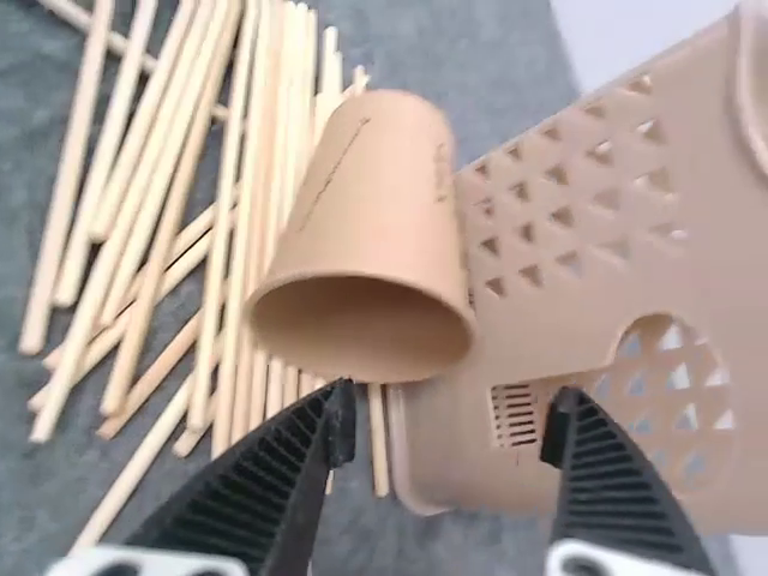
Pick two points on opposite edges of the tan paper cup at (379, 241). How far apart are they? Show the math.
Real size ≈ 6.2 cm
Edge pixels: (294, 203), (466, 281)
Apparent size = √((466 - 294)² + (281 - 203)²) = 189 px
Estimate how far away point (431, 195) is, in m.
0.173
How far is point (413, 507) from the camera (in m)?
0.235
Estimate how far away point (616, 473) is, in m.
0.094
